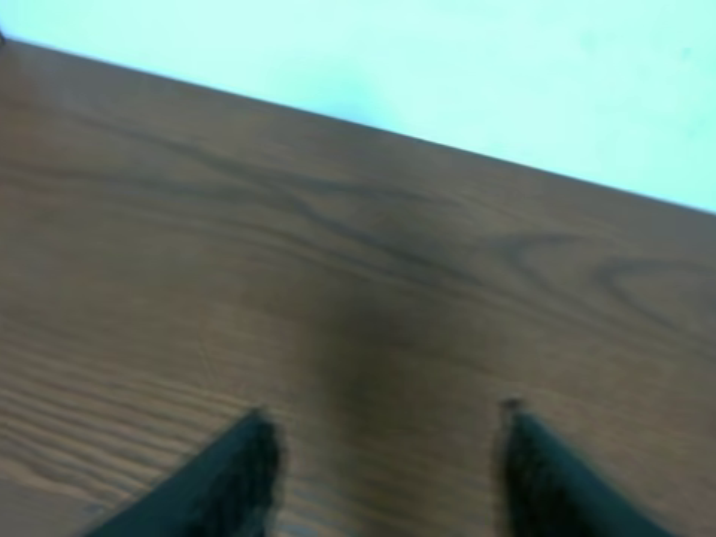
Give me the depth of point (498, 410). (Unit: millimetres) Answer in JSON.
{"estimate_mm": 339}
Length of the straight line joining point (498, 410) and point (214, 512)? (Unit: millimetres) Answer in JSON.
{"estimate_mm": 310}
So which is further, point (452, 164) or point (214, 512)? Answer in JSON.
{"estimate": "point (452, 164)"}
